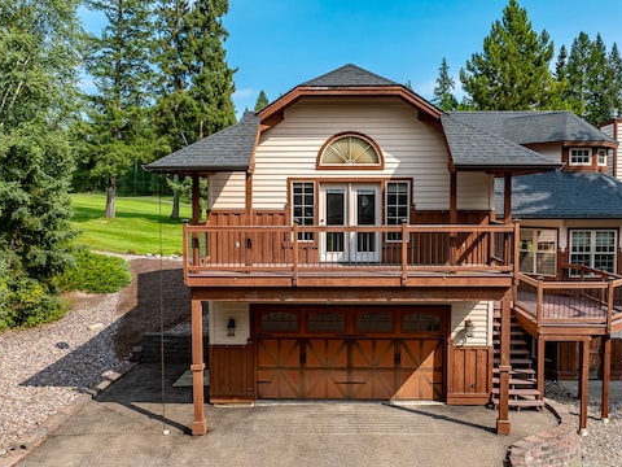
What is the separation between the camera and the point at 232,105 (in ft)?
115

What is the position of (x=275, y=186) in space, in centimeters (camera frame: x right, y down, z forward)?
(-86, -117, 1112)

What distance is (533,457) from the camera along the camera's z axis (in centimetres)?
870

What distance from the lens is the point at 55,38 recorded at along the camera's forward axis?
69.1ft

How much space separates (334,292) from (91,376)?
8.78 metres

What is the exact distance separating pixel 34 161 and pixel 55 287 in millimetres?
4857

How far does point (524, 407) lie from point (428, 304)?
3.37m

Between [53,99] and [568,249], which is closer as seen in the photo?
[568,249]

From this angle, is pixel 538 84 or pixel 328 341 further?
pixel 538 84

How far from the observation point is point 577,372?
535 inches

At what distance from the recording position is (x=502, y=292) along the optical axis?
903 centimetres

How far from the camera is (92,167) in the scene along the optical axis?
3133 centimetres

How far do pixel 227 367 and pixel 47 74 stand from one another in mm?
15642

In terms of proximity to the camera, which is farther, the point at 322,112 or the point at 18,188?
the point at 18,188

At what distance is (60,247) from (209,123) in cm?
1856

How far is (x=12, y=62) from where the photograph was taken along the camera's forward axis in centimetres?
1854

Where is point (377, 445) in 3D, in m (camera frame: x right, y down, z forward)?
(1.38, 4.34, 9.07)

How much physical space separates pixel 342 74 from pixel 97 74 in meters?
27.7

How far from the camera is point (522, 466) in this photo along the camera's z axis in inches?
316

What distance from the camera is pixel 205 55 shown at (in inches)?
1347

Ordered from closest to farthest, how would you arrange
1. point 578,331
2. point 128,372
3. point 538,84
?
point 578,331
point 128,372
point 538,84

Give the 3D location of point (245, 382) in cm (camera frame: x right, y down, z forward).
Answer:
(-161, 369, 1121)

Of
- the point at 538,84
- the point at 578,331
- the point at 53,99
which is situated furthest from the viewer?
the point at 538,84
